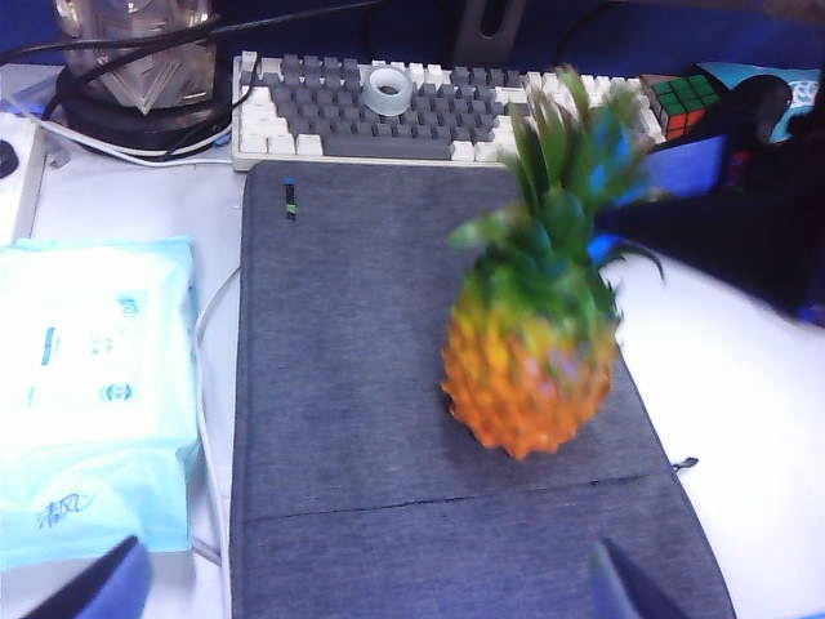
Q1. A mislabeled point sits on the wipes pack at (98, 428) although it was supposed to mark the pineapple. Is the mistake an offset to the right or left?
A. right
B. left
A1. B

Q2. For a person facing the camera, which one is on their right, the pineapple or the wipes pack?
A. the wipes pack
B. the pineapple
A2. A

